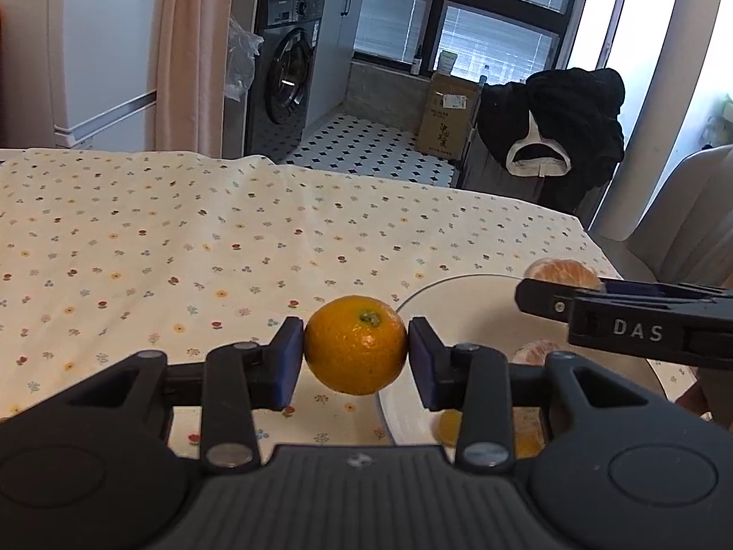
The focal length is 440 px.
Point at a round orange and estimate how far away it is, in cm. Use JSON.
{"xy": [354, 338], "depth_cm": 13.5}
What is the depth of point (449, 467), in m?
0.06
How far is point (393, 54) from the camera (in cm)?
264.8
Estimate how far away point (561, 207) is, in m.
1.13
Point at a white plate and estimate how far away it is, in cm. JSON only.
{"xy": [474, 307], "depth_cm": 29.4}
